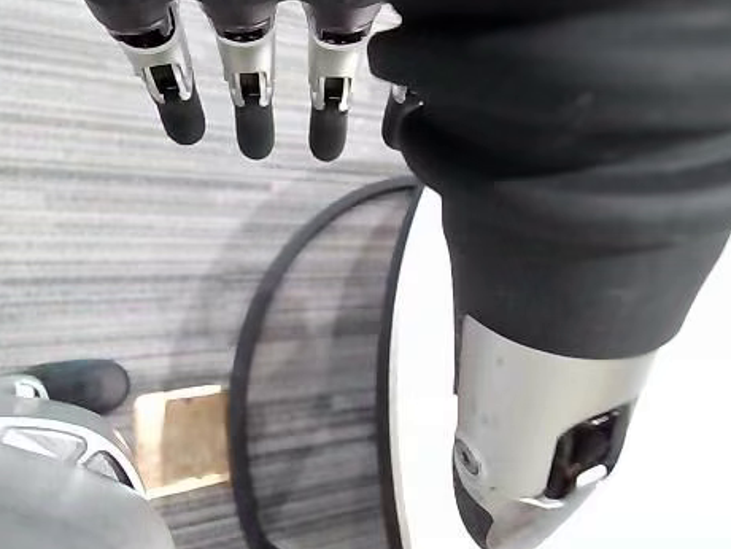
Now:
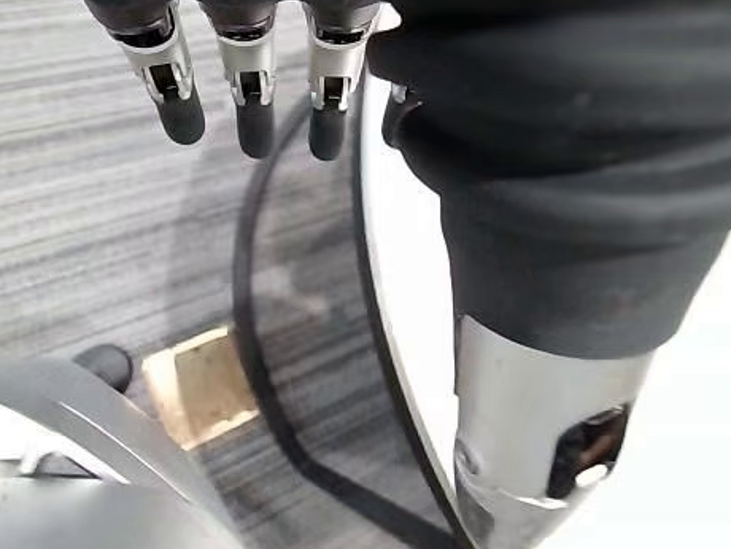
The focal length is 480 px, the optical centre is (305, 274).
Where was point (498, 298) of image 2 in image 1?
on the gripper
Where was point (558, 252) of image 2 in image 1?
on the gripper
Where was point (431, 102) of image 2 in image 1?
on the gripper
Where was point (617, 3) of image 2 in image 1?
on the gripper
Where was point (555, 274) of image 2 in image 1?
on the gripper
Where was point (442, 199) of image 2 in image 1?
on the gripper
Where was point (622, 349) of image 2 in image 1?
on the gripper
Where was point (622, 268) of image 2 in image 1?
on the gripper
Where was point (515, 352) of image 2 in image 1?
on the gripper
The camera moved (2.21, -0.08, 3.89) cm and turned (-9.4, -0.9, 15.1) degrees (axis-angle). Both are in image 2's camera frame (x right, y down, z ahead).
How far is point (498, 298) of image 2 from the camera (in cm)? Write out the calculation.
In image 1: it moves with the camera, so can't triangulate
Estimated depth ≈ 6.8 cm
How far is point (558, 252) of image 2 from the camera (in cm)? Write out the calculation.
In image 1: it moves with the camera, so can't triangulate
Estimated depth ≈ 5.9 cm
